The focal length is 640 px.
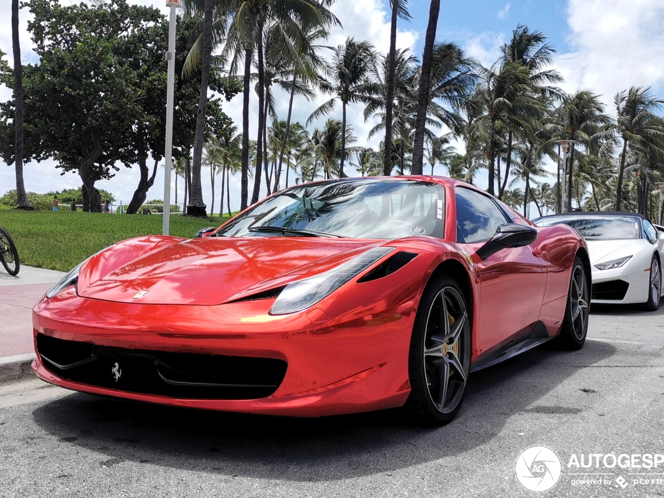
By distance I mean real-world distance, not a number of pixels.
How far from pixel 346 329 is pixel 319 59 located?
3390 centimetres

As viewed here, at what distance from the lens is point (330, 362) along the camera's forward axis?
2.52 meters

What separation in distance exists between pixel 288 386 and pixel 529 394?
190 centimetres

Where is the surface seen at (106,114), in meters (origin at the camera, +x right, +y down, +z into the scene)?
(-10.57, -6.32, 29.83)

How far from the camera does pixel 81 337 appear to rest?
2.68m

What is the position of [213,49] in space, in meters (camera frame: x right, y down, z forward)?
(-5.45, -9.18, 29.31)

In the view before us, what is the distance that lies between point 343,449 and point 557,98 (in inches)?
1815

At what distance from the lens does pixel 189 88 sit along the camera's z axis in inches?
1196

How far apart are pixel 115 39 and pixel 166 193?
2470cm

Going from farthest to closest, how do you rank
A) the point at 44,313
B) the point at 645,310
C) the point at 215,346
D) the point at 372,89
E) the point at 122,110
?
the point at 372,89, the point at 122,110, the point at 645,310, the point at 44,313, the point at 215,346

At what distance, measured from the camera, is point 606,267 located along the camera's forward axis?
24.9 ft

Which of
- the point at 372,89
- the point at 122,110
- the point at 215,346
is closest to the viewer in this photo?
the point at 215,346

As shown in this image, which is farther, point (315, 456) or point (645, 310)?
point (645, 310)

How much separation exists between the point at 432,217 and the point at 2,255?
729cm

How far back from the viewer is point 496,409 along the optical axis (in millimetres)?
3435

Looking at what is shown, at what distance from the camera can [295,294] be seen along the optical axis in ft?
8.55

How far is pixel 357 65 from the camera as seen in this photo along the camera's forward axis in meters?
41.0

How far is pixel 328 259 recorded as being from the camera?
2.92m

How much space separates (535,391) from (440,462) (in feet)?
4.90

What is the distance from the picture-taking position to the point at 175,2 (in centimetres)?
871

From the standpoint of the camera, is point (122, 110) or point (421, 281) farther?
point (122, 110)

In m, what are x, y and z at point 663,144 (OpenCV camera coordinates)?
(26.69, -8.40, 52.03)

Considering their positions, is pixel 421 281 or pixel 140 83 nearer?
pixel 421 281
